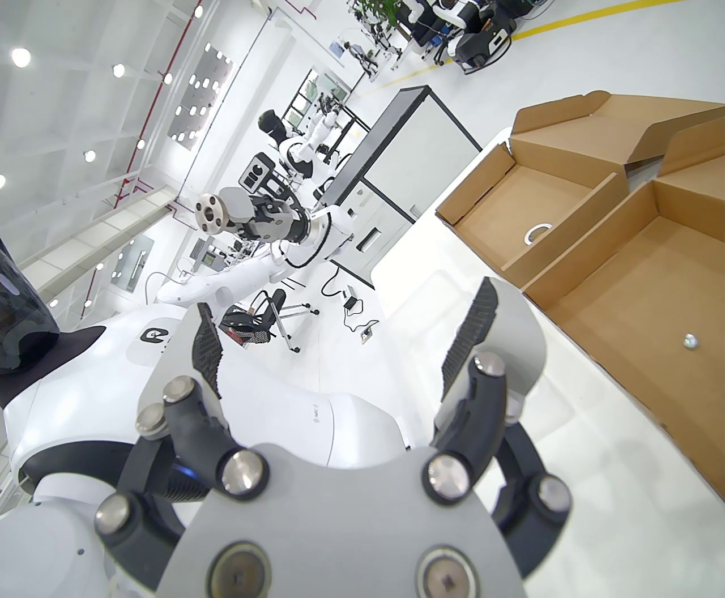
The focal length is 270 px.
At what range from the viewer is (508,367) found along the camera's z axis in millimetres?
78

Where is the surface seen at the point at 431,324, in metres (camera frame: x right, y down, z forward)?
(0.186, 0.077, 0.608)

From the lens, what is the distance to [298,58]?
4871mm

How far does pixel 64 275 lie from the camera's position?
4.135 meters

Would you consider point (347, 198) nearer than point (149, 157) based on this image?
Yes

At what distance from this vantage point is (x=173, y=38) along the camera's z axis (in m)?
4.699

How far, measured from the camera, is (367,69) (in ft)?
14.745

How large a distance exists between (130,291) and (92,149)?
2.836 metres

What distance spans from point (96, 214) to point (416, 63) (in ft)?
21.246

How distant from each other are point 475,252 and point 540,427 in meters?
0.335

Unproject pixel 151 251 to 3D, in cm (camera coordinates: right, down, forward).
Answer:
(-420.8, -83.9, 579.2)

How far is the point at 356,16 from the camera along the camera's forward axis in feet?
12.747

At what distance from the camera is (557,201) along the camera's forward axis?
0.492m

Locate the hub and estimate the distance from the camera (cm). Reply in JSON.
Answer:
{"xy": [210, 212], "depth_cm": 38.2}

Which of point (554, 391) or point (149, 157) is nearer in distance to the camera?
point (554, 391)

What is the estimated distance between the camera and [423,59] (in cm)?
373.3

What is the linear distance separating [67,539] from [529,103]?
2.728 metres

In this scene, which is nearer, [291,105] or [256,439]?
[256,439]
